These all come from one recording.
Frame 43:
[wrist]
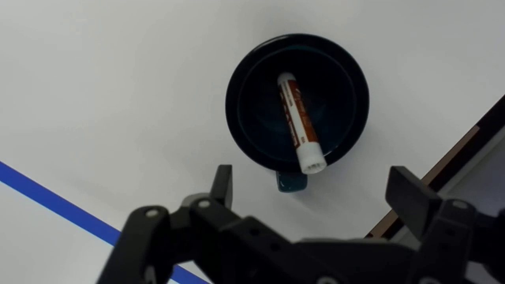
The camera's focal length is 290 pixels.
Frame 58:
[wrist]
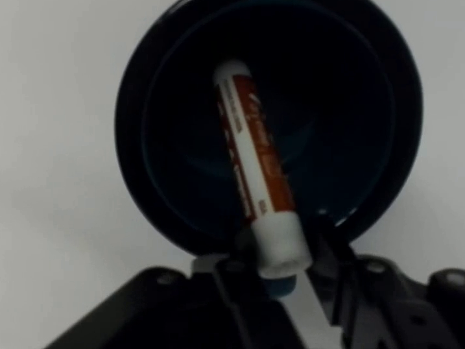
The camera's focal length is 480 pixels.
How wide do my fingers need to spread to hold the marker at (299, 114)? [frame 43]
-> 16 mm
